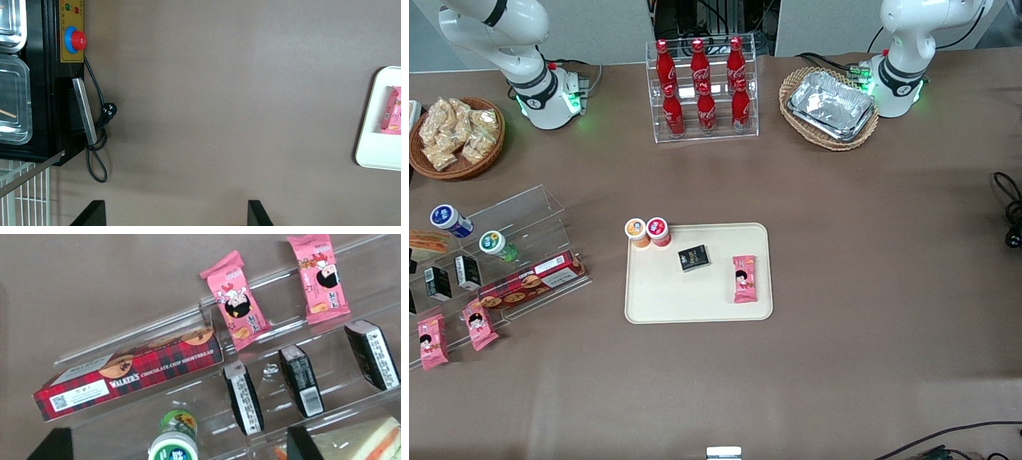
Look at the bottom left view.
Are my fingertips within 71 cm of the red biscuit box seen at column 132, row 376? yes
